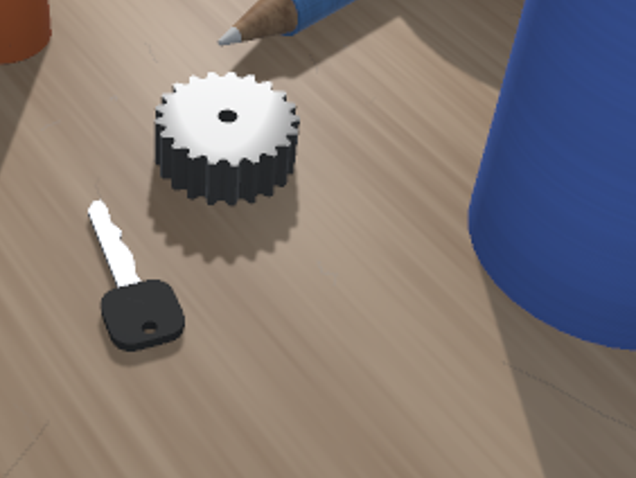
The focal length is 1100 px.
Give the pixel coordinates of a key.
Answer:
(134, 296)

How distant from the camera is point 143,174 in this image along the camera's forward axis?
0.319 meters

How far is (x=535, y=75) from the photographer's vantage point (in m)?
0.261

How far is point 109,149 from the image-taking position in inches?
12.79

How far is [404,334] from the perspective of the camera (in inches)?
11.29

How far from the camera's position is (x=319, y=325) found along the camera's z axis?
0.939 ft

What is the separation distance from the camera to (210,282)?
293 mm

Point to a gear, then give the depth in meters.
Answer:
(226, 138), 0.309 meters

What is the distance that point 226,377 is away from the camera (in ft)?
0.891

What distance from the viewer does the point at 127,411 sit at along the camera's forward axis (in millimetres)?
262
